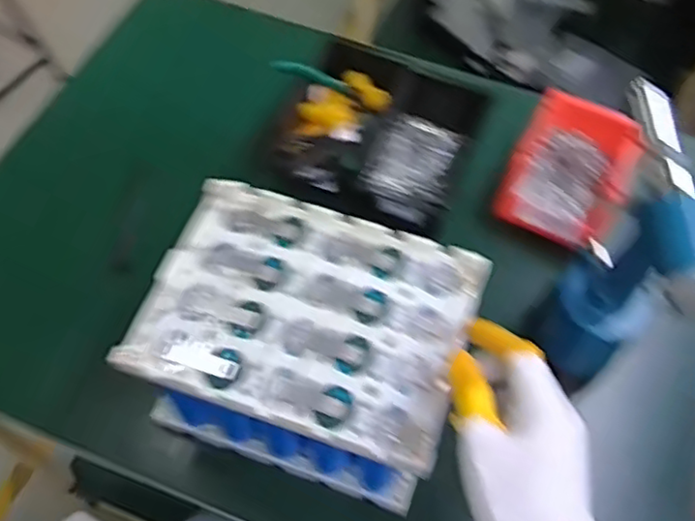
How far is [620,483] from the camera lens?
74.6cm

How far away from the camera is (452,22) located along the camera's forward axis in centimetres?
191.7

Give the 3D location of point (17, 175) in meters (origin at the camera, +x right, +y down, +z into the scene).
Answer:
(-0.455, -0.117, 0.908)

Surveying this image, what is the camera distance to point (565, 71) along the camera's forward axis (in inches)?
68.61

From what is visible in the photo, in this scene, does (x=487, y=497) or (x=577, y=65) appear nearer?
(x=487, y=497)

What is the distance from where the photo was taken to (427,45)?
1931 mm

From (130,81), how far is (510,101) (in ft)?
1.720

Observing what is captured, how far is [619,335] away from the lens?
581mm

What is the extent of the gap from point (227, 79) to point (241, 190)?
413mm

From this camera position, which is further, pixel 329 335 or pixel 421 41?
pixel 421 41

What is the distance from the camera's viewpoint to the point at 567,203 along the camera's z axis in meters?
0.744

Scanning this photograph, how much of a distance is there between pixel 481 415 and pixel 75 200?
2.388 feet

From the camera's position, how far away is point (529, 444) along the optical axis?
387mm

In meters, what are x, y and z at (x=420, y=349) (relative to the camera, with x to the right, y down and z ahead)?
(0.055, 0.067, 0.496)

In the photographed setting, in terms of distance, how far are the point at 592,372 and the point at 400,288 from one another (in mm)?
234

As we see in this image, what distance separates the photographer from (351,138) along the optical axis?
779 mm

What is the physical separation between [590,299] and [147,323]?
369mm

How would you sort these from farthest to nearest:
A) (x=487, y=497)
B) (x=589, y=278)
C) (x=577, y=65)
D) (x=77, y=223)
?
(x=577, y=65) → (x=77, y=223) → (x=589, y=278) → (x=487, y=497)

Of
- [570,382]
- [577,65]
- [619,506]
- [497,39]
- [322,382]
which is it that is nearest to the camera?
[322,382]

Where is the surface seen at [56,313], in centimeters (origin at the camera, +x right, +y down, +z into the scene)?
(-40.6, 7.4, 91.9)

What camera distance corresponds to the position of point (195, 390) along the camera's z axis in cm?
46.7

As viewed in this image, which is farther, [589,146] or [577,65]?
[577,65]

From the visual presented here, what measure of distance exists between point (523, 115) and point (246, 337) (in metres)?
0.438
